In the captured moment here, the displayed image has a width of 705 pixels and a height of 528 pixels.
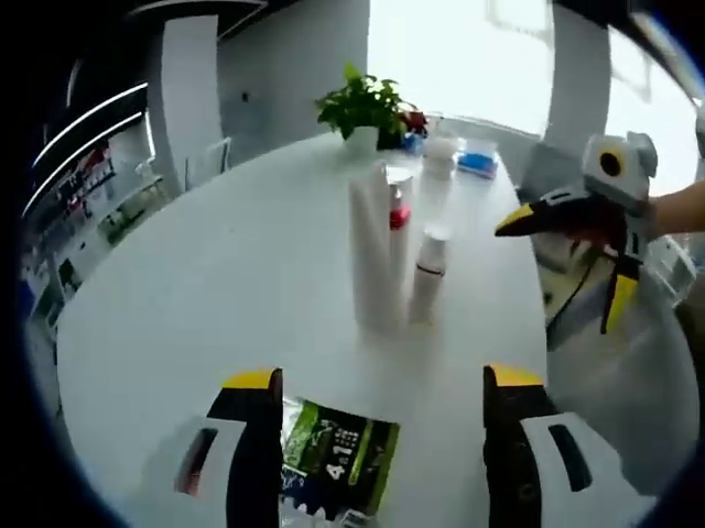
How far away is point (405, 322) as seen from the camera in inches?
11.10

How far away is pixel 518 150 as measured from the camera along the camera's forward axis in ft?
5.414

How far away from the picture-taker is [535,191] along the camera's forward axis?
120.5 cm

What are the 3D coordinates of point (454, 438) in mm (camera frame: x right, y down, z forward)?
(77, 164, 174)

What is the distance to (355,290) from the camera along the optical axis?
20.9cm

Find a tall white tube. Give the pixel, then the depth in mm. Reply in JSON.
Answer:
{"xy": [370, 256], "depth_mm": 177}

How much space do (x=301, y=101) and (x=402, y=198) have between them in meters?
2.706

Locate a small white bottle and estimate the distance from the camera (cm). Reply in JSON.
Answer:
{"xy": [427, 277], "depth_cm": 23.4}

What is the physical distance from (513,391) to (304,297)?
28.3cm

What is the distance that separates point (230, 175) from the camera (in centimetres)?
79.3

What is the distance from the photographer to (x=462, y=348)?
252 mm

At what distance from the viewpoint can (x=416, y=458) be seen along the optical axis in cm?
16.2

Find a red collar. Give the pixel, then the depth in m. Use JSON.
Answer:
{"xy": [398, 215], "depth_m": 0.217}

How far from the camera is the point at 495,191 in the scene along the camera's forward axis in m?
0.636

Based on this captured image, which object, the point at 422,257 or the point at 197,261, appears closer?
the point at 422,257

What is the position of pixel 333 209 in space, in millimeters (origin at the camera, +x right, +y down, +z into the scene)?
(-95, -136, 504)

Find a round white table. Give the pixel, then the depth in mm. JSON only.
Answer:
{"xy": [220, 286], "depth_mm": 320}

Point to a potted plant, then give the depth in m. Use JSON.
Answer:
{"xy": [368, 105], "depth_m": 0.737}

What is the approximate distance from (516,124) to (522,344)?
224.1 centimetres

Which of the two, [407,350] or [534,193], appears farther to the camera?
[534,193]

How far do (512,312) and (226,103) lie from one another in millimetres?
3587
